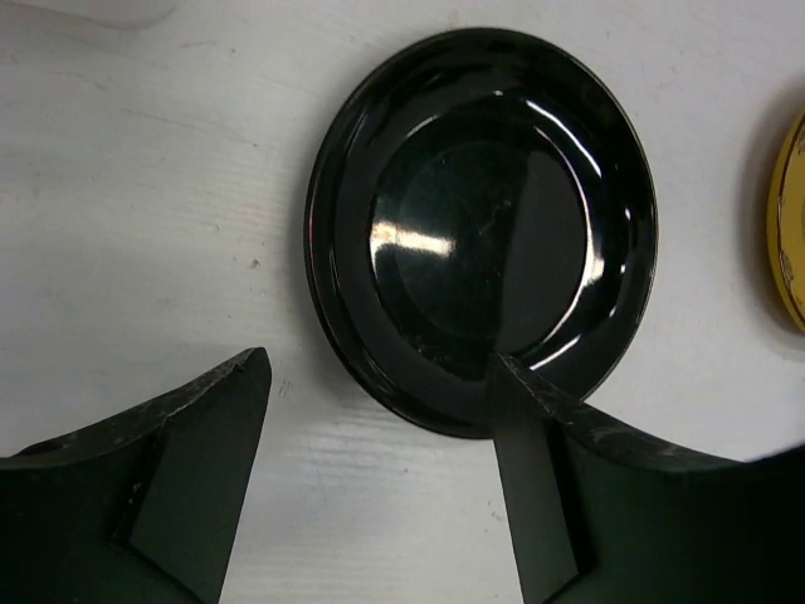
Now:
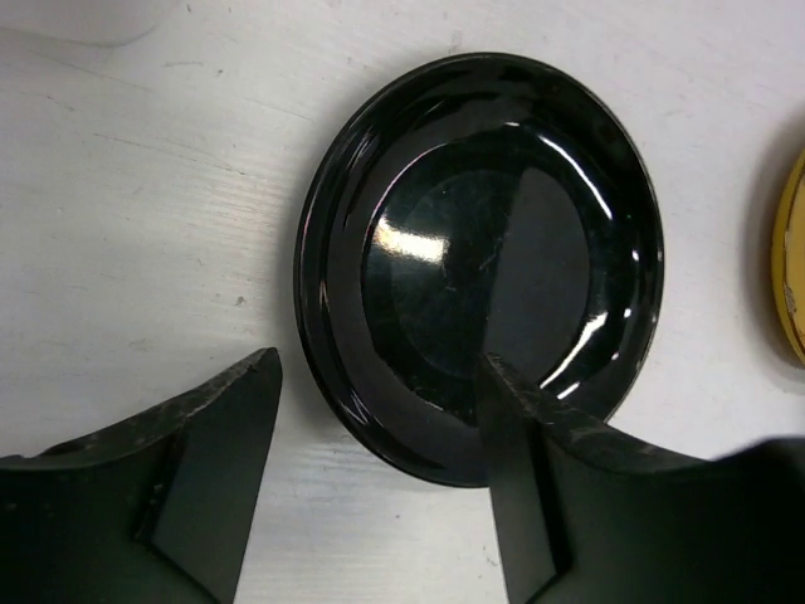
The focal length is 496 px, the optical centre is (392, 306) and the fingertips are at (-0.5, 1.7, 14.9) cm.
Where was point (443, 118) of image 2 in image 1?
[441, 89]
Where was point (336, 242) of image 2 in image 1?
[342, 210]
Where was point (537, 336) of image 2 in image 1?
[536, 298]
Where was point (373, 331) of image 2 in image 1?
[379, 292]
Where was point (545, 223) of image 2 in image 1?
[541, 190]
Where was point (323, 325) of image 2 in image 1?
[333, 287]
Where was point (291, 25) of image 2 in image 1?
[298, 7]
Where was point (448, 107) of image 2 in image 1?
[445, 79]
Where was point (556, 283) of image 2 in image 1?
[553, 248]
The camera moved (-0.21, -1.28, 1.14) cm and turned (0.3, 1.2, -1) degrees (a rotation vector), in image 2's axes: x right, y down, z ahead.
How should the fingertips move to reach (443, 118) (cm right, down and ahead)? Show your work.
In image 1: (441, 89)
Lens distortion: small
Without the rotation = (441, 89) rotated by (-0.3, -1.2, 1) degrees = (434, 93)
Parallax in y = 93 − 118 = -25 px
Pixels from centre = 93 − 306 = -213 px
Depth = (focal length × move down − pixels from centre × move ahead) ÷ parallax = (496 × (-1.28) − (-213) × 1.14) ÷ (-25) = (-634.88 − (-242.82)) ÷ (-25) = -392.06 ÷ (-25) = 15.7 cm
Right of the camera = (x − centre x) × depth ÷ focal length = (443 − 392) × 15.7 ÷ 496 = 1.6 cm
Down from the camera = (y − centre y) × depth ÷ focal length = (118 − 306) × 15.7 ÷ 496 = -6.0 cm
Offset = (right, down, depth) − fingertips = (1.6, -6.0, 15.7) − (-0.5, 1.7, 14.9) = (2.1, -7.7, 0.8) cm
If I closed now, would that point be between the fingertips? no
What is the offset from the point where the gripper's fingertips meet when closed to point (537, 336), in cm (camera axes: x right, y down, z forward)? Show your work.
In image 1: (536, 298)
Lens distortion: small
Without the rotation = (536, 298) rotated by (-0.3, -1.2, 1) degrees = (525, 303)
Parallax in y = 303 − 336 = -33 px
Pixels from centre = 303 − 306 = -3 px
Depth = (focal length × move down − pixels from centre × move ahead) ÷ parallax = (496 × (-1.28) − (-3) × 1.14) ÷ (-33) = (-634.88 − (-3.42)) ÷ (-33) = -631.46 ÷ (-33) = 19.1 cm
Right of the camera = (x − centre x) × depth ÷ focal length = (537 − 392) × 19.1 ÷ 496 = 5.6 cm
Down from the camera = (y − centre y) × depth ÷ focal length = (336 − 306) × 19.1 ÷ 496 = 1.2 cm
Offset = (right, down, depth) − fingertips = (5.6, 1.2, 19.1) − (-0.5, 1.7, 14.9) = (6.1, -0.5, 4.2) cm
If I closed now, would that point be between the fingertips? no
